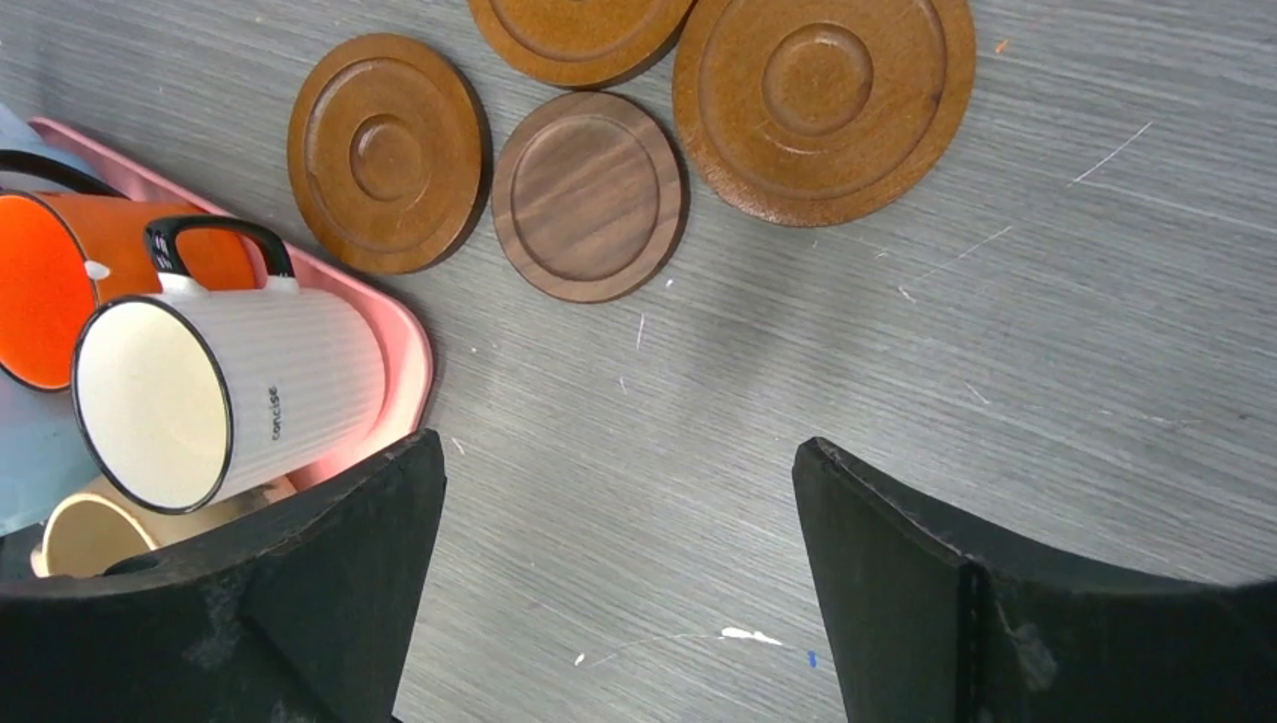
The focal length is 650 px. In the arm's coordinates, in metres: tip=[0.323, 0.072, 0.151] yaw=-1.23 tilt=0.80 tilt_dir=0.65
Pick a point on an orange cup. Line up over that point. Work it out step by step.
Orange cup: pixel (73, 241)
Where the gripper would land: (717, 372)
Offset right in the image ≈ -0.258 m
Offset up in the image ≈ 0.056 m
Image right, in the arm's axes = (cos(yaw), sin(yaw)) = (cos(-1.23), sin(-1.23)) = (0.334, -0.942)
Image up, in the arm's axes = (-sin(yaw), cos(yaw)) = (0.942, 0.334)
Move = offset right × image right + offset up × image up = -0.258 × (0.334, -0.942) + 0.056 × (0.942, 0.334) = (-0.033, 0.262) m
New position = tip + move = (0.323, 0.072) + (-0.033, 0.262) = (0.290, 0.334) m
Length of the move = √((-0.033)² + 0.262²) = 0.264 m
Already lined up (within 0.02 m)? 0.264 ≥ 0.02, so no
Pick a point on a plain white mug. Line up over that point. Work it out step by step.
Plain white mug: pixel (228, 380)
Where the gripper would land: (717, 372)
Offset right in the image ≈ -0.169 m
Offset up in the image ≈ 0.004 m
Image right, in the arm's axes = (cos(yaw), sin(yaw)) = (cos(-1.23), sin(-1.23)) = (0.334, -0.942)
Image up, in the arm's axes = (-sin(yaw), cos(yaw)) = (0.942, 0.334)
Move = offset right × image right + offset up × image up = -0.169 × (0.334, -0.942) + 0.004 × (0.942, 0.334) = (-0.053, 0.161) m
New position = tip + move = (0.323, 0.072) + (-0.053, 0.161) = (0.270, 0.233) m
Length of the move = √((-0.053)² + 0.161²) = 0.169 m
Already lined up (within 0.02 m)? 0.169 ≥ 0.02, so no
